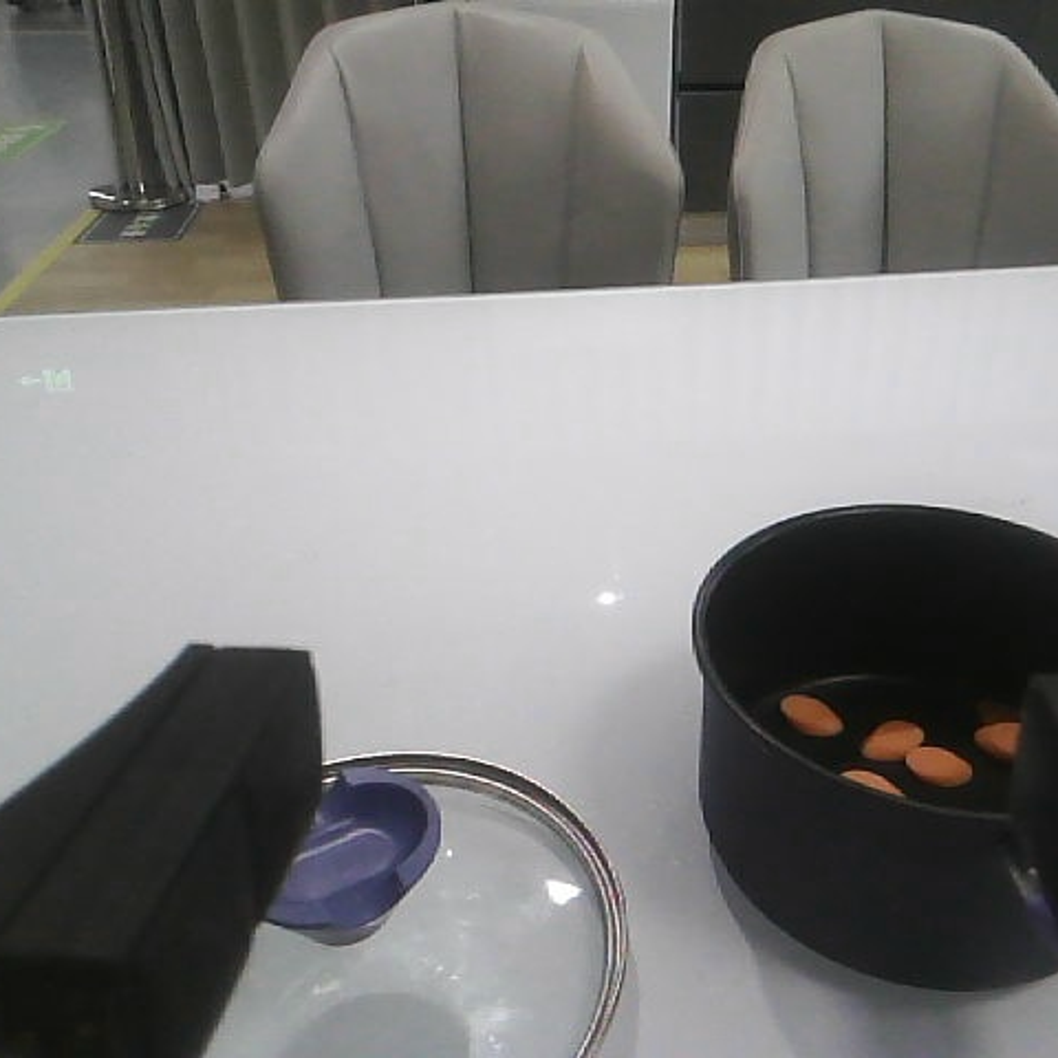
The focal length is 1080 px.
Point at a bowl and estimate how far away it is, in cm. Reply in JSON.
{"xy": [882, 611], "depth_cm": 45.9}
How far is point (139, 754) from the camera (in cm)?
8.0
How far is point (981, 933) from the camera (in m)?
0.320
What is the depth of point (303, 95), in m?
1.202
